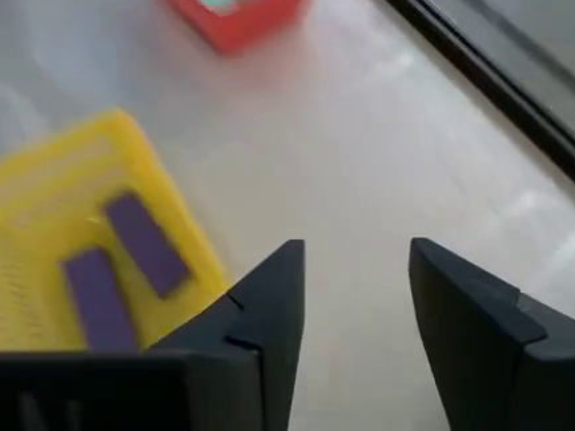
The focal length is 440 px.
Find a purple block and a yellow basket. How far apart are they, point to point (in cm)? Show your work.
Purple block: pixel (99, 303), depth ≈ 24.9 cm
Yellow basket: pixel (16, 213), depth ≈ 26.7 cm
Gap across the image ≈ 8.0 cm
Depth gap = 26.7 - 24.9 = 1.8 cm
Total distance = √(gap across the image² + depth gap²) = √(8.0² + 1.8²) = 8.2 cm
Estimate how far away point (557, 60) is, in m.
1.678
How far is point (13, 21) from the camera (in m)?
0.376
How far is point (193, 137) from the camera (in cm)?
33.0
